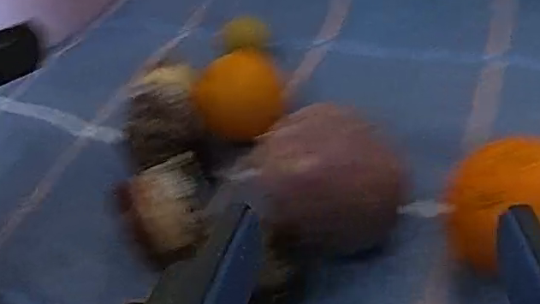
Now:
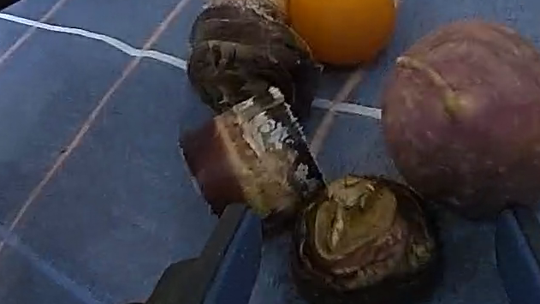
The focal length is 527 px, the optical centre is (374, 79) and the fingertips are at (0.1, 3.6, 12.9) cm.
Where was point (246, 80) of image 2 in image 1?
[163, 150]
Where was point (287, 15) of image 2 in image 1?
[195, 100]
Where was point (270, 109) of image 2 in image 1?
[171, 170]
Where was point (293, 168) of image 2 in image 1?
[185, 214]
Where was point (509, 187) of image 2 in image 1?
[344, 230]
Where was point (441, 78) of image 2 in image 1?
[287, 145]
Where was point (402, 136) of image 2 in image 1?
[264, 190]
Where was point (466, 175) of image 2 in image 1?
[312, 221]
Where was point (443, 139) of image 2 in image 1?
[294, 193]
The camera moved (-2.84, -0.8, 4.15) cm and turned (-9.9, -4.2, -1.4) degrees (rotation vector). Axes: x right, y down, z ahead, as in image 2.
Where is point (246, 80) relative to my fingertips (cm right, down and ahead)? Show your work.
Match in image 1: (163, 150)
Lens distortion: too large to triangulate
Depth by eye ≈ 14.6 cm
Right of the camera = (x − centre x) × depth / focal length = (246 − 374) × 14.6 / 527 = -3.5 cm
Down from the camera = (y − centre y) × depth / focal length = (80 − 79) × 14.6 / 527 = 0.0 cm
Offset = (right, down, depth) − fingertips = (-3.5, 0.0, 14.6) − (0.1, 3.6, 12.9) = (-3.6, -3.6, 1.7) cm
Between the fingers? no
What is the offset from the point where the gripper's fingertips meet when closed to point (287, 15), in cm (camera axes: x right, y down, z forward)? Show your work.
Match in image 1: (195, 100)
Lens distortion: too large to triangulate
Depth by eye ≈ 17.2 cm
Right of the camera = (x − centre x) × depth / focal length = (287 − 374) × 17.2 / 527 = -2.8 cm
Down from the camera = (y − centre y) × depth / focal length = (15 − 79) × 17.2 / 527 = -2.1 cm
Offset = (right, down, depth) − fingertips = (-2.8, -2.1, 17.2) − (0.1, 3.6, 12.9) = (-2.9, -5.7, 4.3) cm
Between the fingers? no
